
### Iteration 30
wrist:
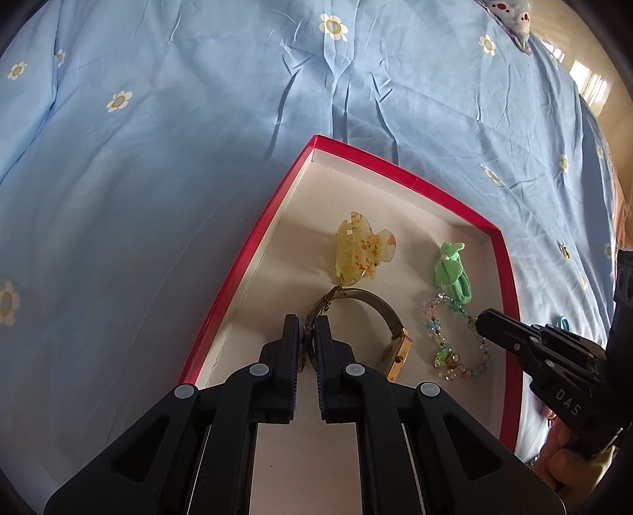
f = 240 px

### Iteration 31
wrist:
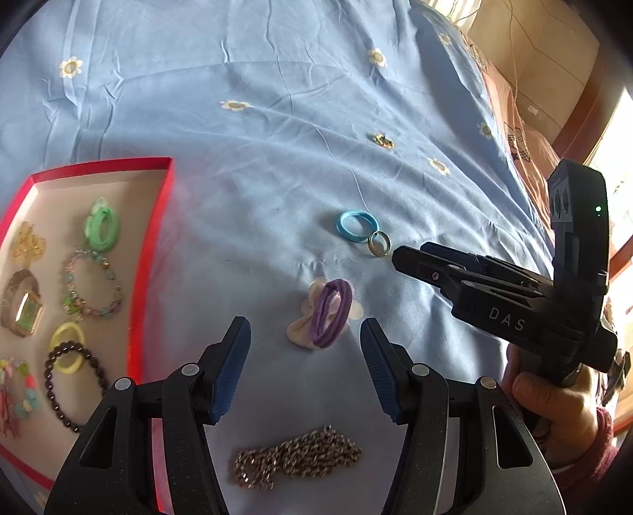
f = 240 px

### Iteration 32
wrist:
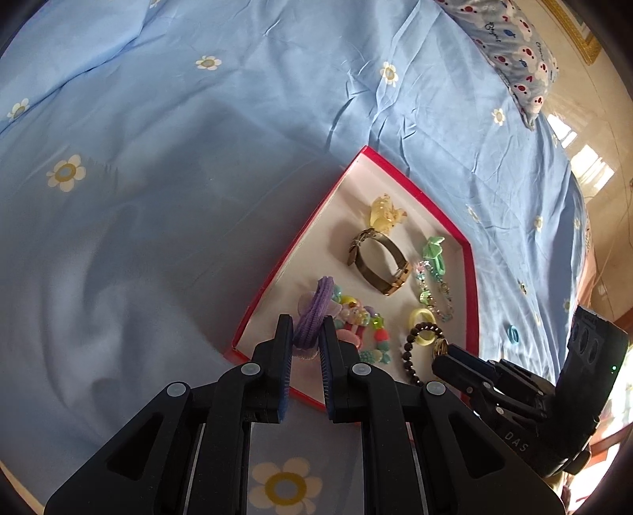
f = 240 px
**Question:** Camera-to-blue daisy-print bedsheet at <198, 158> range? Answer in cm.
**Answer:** 20

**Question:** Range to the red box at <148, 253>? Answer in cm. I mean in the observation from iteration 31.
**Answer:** 15

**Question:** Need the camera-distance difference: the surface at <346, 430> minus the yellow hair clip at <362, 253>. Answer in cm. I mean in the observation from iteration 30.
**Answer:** -3

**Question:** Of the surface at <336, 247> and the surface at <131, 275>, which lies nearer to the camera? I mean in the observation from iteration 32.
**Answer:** surface at <131, 275>

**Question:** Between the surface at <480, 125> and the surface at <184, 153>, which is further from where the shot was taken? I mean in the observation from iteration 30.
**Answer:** surface at <480, 125>

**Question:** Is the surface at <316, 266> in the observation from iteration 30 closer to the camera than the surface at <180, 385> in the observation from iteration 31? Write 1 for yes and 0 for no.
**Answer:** 0

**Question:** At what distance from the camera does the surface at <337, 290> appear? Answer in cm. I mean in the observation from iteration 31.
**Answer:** 16

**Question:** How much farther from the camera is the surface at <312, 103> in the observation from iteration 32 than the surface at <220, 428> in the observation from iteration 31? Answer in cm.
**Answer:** 24

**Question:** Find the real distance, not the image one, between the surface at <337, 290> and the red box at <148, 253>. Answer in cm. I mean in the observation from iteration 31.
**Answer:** 14

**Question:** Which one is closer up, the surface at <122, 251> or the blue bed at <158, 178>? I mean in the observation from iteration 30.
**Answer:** surface at <122, 251>

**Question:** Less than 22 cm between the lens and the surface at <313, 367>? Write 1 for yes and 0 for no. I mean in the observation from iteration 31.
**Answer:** 1

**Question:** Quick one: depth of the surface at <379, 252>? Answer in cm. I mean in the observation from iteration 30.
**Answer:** 14

